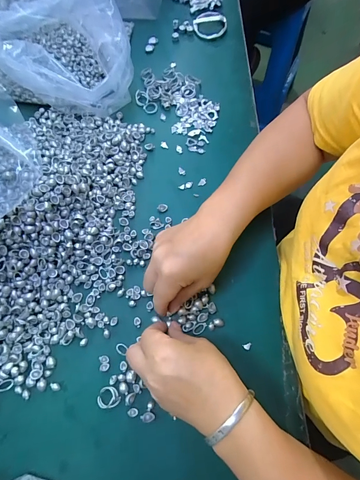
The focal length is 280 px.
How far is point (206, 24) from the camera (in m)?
0.490
